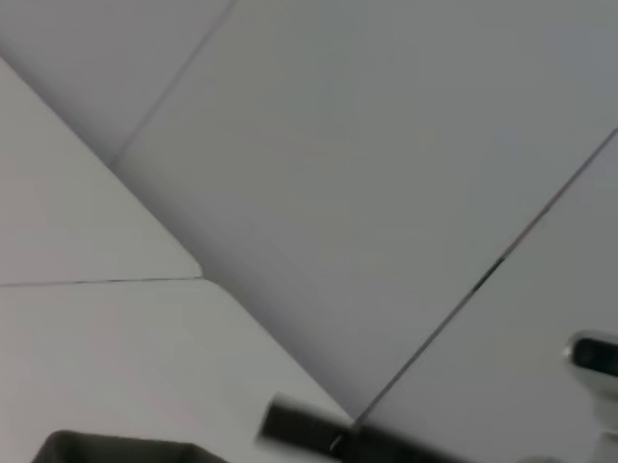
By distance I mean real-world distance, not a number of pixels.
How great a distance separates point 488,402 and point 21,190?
47.2 cm

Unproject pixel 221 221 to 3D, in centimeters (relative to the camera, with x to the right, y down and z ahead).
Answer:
(-9.3, -1.1, 101.0)

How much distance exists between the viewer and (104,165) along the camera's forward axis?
1.061 meters

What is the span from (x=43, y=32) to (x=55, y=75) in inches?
2.07

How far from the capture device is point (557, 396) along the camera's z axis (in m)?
0.887

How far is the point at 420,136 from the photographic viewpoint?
3.052 ft

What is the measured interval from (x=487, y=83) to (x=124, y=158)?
1.335 ft

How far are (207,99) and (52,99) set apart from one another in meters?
0.194

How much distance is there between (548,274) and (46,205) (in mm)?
460

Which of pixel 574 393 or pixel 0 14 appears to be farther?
pixel 0 14

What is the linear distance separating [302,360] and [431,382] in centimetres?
13.3

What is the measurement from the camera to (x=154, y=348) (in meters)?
0.756

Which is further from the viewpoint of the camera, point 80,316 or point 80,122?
point 80,122

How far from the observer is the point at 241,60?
3.280 feet

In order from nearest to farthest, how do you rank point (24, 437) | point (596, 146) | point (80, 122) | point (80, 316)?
point (24, 437), point (80, 316), point (596, 146), point (80, 122)

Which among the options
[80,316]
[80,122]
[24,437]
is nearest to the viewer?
[24,437]

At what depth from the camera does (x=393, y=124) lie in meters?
0.940

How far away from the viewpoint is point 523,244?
0.897m

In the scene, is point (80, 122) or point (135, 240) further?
point (80, 122)

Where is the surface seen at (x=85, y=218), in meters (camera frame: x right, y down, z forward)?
(-0.205, -0.012, 0.874)

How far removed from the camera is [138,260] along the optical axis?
87.6cm

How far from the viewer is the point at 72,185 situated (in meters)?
0.920

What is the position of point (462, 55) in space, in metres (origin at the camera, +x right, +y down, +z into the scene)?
(0.147, -0.170, 0.914)
